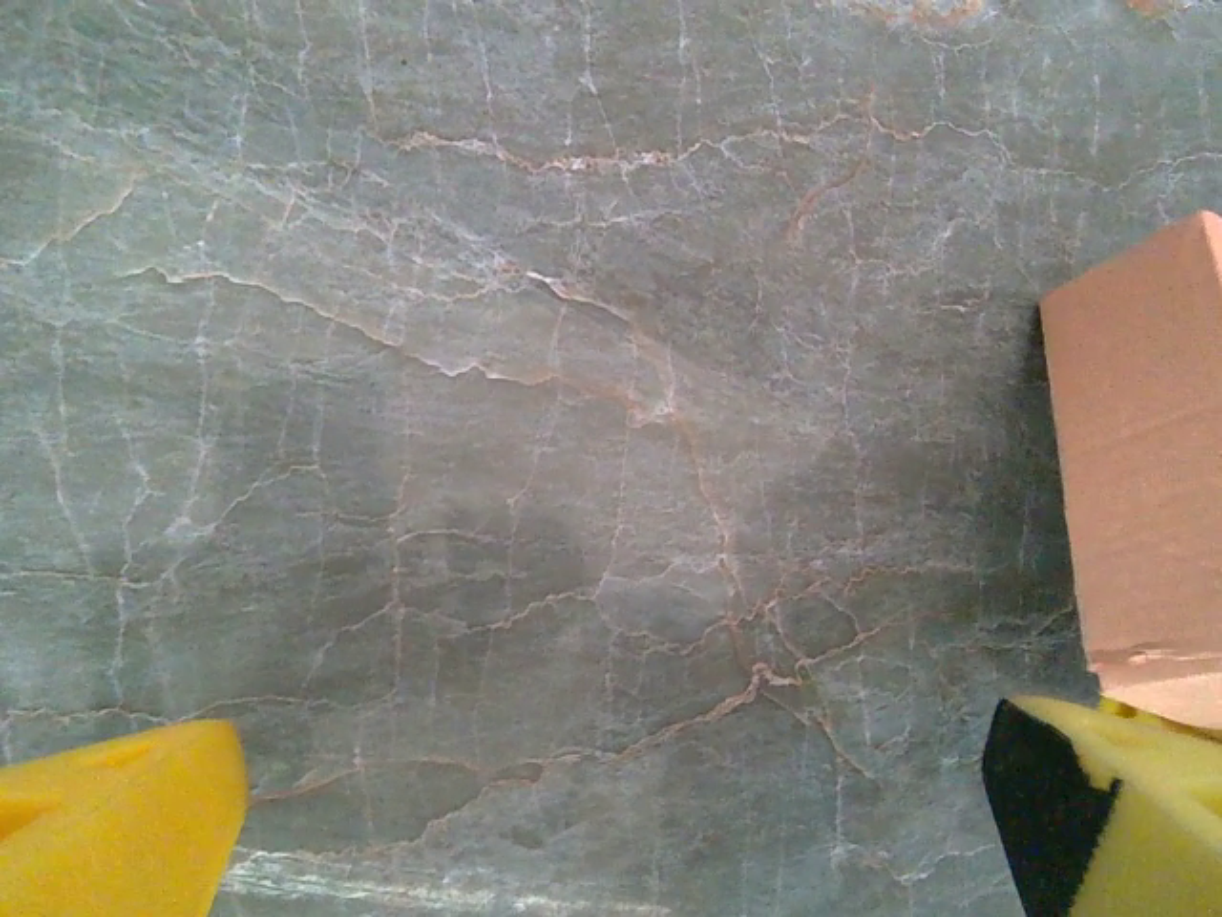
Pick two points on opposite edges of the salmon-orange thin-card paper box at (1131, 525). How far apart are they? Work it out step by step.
Actual span ≈ 10.5 cm
Edges: (1131, 249), (1131, 703)
Span in pixels = 703 - 249 = 454 px
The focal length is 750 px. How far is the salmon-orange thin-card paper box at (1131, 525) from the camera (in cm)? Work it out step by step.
Distance from the camera = focal length * actual span / span in pixels = 750 * 10.5 / 454 = 17.3 cm
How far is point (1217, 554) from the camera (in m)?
0.145
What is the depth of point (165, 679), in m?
0.130
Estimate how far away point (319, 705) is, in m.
0.140
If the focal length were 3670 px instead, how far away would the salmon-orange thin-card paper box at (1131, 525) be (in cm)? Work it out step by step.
Distance from the camera = focal length * actual span / span in pixels = 3670 * 10.5 / 454 = 84.9 cm
